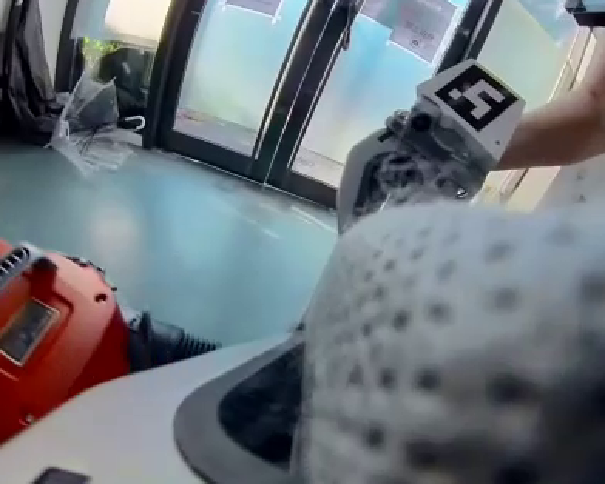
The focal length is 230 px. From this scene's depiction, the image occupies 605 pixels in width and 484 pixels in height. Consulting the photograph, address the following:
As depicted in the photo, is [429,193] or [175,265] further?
[175,265]

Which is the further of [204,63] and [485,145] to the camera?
[204,63]

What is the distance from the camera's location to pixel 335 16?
0.97m

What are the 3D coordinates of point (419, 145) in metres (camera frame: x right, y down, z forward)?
(0.103, -0.085, 0.182)

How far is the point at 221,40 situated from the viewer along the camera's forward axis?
1.08m

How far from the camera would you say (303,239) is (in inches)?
49.69

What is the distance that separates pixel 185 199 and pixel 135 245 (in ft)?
1.34

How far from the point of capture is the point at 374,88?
121.3 centimetres

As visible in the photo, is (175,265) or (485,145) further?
(175,265)

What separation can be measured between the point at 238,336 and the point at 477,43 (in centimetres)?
197.0

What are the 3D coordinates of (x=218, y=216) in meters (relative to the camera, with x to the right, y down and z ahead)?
(-0.424, -0.126, 1.138)

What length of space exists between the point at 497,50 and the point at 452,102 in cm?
174.2

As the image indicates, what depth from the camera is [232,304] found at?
800 millimetres

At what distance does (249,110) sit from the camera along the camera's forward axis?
51.99 inches

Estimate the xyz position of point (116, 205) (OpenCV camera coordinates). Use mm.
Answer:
(-844, -154, 898)

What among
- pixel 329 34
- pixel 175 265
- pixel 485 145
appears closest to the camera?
pixel 485 145

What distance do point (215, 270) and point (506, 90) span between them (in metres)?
0.94

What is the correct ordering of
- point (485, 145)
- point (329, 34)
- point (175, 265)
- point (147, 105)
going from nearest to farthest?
1. point (485, 145)
2. point (175, 265)
3. point (329, 34)
4. point (147, 105)

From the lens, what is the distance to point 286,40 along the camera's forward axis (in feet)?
3.52

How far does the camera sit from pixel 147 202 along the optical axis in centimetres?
99.9

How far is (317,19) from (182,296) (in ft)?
5.01

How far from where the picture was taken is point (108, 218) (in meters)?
0.83

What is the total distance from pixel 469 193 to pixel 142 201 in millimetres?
1236
